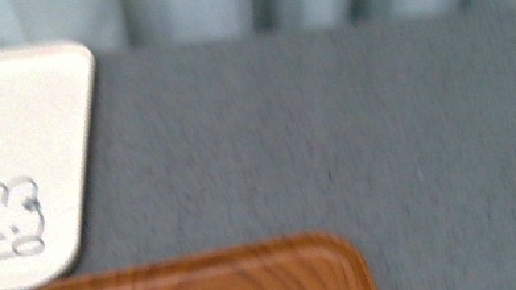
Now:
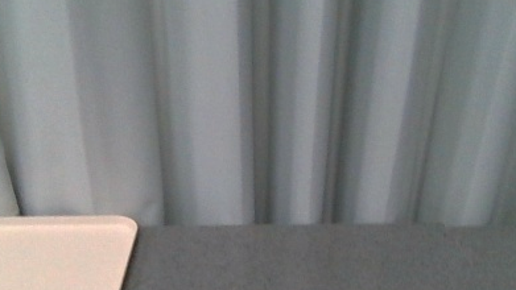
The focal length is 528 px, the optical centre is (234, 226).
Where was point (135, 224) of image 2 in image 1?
[89, 52]
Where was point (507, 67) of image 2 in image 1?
out of view
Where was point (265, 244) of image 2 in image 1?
[276, 62]
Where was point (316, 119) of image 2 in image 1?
out of view
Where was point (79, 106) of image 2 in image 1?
out of view
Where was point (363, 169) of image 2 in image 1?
out of view
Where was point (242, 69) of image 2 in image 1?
out of view
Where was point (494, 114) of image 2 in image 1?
out of view
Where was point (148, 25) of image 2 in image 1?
out of view
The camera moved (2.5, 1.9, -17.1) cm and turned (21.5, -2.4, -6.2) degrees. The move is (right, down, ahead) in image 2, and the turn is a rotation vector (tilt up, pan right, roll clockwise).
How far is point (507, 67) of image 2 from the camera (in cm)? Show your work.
Match in image 1: out of view, so can't triangulate
Depth by eye ≈ 60.2 cm
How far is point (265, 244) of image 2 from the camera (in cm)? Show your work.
Match in image 1: (276, 62)
Lens distortion: small
Without the rotation = (276, 62) rotated by (-21.5, 2.4, 6.2) degrees = (303, 271)
Shift in x = 303 - 265 = 38 px
Pixels from centre = 303 - 234 = 69 px
Depth = (focal length * move right - pixels from centre * move ahead) / shift = (528 * 2.5 - 69 * (-17.1)) / 38 = (1320 - (-1179.9)) / 38 = 2499.9 / 38 = 65.8 cm
